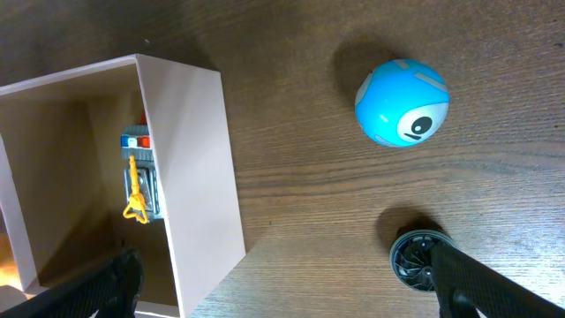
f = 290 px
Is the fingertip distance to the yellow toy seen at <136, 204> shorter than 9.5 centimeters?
No
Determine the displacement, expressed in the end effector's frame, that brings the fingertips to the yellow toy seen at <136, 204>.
Left by 11.8 centimeters, down by 6.0 centimeters and forward by 12.4 centimeters
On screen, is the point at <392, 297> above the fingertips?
No
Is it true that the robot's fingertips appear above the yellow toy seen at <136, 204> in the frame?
No
